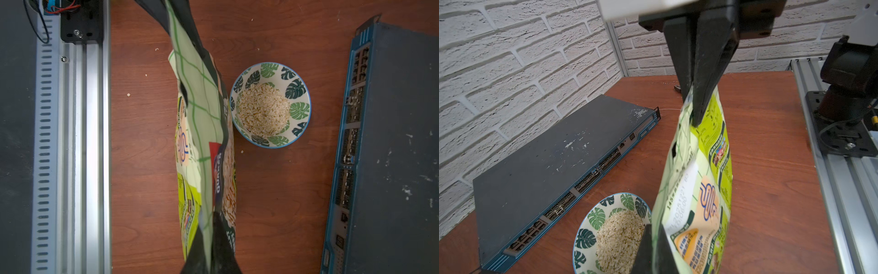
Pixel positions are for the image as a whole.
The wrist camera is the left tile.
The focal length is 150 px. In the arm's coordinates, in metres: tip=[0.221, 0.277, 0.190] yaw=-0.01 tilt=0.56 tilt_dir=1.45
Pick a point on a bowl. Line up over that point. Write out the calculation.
Bowl: pixel (296, 90)
Where the gripper would land: (212, 222)
Gap right in the image ≈ 0.145 m
Gap up in the image ≈ 0.131 m
Image right, in the arm's axes = (cos(yaw), sin(yaw)) = (cos(-0.01), sin(-0.01)) = (1.000, -0.010)
Image up, in the arm's axes = (-sin(yaw), cos(yaw)) = (0.010, 1.000)
Move = gap right × image right + gap up × image up = 0.145 × (1.000, -0.010) + 0.131 × (0.010, 1.000) = (0.146, 0.130) m
Target = tip + move = (0.221, 0.277) + (0.146, 0.130) = (0.367, 0.407) m
Distance to move = √(0.146² + 0.130²) = 0.195 m
Lined up before the move (within 0.02 m)? 0.195 ≥ 0.02, so no
